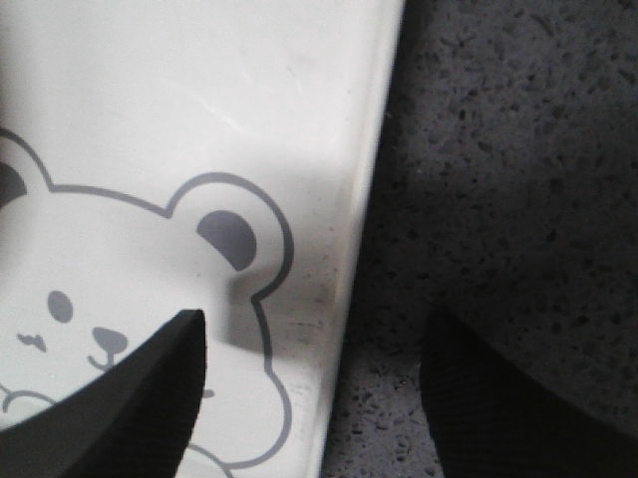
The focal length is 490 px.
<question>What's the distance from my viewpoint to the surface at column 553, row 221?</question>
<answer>0.108 m</answer>
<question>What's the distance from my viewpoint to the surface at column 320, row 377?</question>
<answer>0.131 m</answer>
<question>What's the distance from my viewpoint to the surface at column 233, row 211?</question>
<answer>0.127 m</answer>
